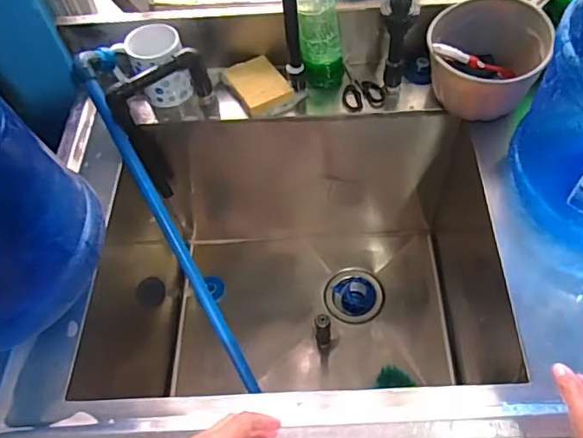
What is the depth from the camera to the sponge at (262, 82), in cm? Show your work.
Opposite edges: (237, 63), (273, 110)
True size across the line of sight: about 9.3 cm
Apparent size = sqrt((273 - 237)^2 + (110 - 63)^2) = 59 px
Focal length: about 510 px
Depth = focal length * true size / apparent size = 510 * 9.3 / 59 = 80.4 cm
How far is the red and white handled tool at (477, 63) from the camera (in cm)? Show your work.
Opposite edges: (430, 45), (512, 78)
True size across the line of sight: about 12.9 cm
Apparent size = sqrt((512 - 430)^2 + (78 - 45)^2) = 88 px
Depth = focal length * true size / apparent size = 510 * 12.9 / 88 = 74.8 cm
